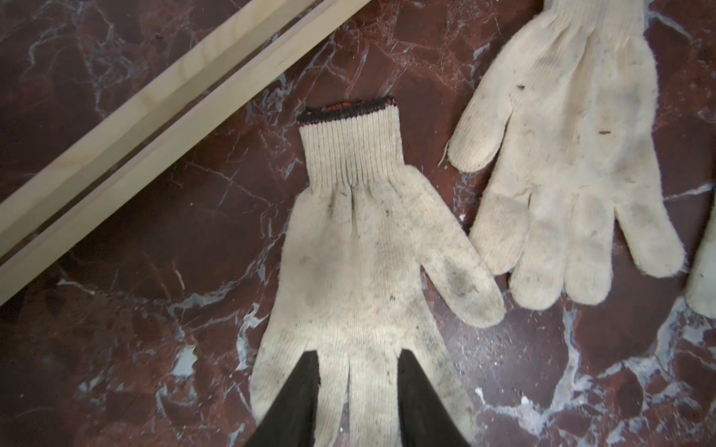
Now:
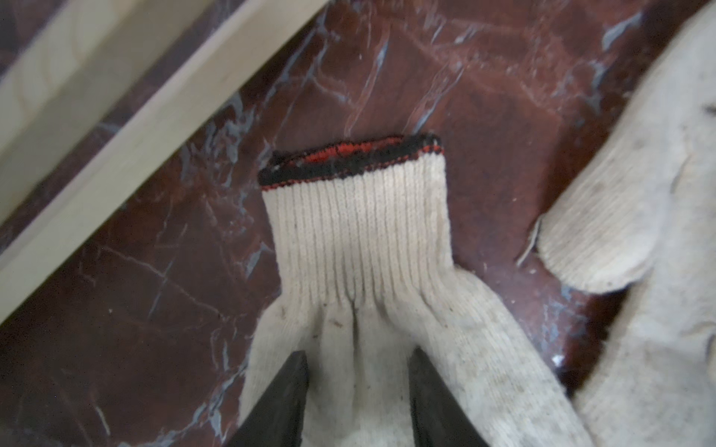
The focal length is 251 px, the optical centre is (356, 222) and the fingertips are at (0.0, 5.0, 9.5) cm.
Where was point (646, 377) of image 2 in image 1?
[497, 208]
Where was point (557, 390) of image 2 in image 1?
[458, 223]
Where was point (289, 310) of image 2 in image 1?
[315, 191]
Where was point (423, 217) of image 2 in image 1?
[388, 138]
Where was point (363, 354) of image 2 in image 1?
[357, 211]
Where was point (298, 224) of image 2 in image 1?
[320, 144]
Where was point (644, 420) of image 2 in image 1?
[498, 230]
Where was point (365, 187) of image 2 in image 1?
[358, 123]
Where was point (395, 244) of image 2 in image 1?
[374, 153]
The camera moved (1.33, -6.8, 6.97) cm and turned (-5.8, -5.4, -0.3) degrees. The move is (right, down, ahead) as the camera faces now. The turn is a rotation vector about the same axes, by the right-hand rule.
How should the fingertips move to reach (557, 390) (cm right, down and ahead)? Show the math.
Same point in image 1: (458, 223)
Lens distortion: small
Corrected for the turn = (458, 223) rotated by (5.8, 5.4, 0.3) degrees = (487, 198)
Parallax in y = 198 - 390 = -192 px
Pixels from centre = 198 - 222 = -24 px
Depth = (focal length * move down - pixels from centre * move ahead) / parallax = (251 * (-6.8) - (-24) * 6.97) / (-192) = (-1706.8 - (-167.28)) / (-192) = -1539.52 / (-192) = 8.0 cm
Right of the camera ~ 6.4 cm
Down from the camera ~ 5.1 cm
From the fingertips = (right, down, depth) - fingertips = (6.4, 5.1, 8.0) - (0.0, 5.0, 9.5) = (6.4, 0.1, -1.5) cm
Would the fingertips close on that exact spot? no
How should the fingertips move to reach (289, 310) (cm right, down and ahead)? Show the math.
Same point in image 1: (315, 191)
Lens distortion: small
Corrected for the turn = (315, 191) rotated by (5.8, 5.4, 0.3) degrees = (339, 165)
Parallax in y = 165 - 310 = -145 px
Pixels from centre = 165 - 222 = -57 px
Depth = (focal length * move down - pixels from centre * move ahead) / parallax = (251 * (-6.8) - (-57) * 6.97) / (-145) = (-1706.8 - (-397.29)) / (-145) = -1309.51 / (-145) = 9.0 cm
Right of the camera ~ -2.4 cm
Down from the camera ~ 3.0 cm
From the fingertips = (right, down, depth) - fingertips = (-2.4, 3.0, 9.0) - (0.0, 5.0, 9.5) = (-2.4, -2.0, -0.5) cm
Would the fingertips close on that exact spot? no
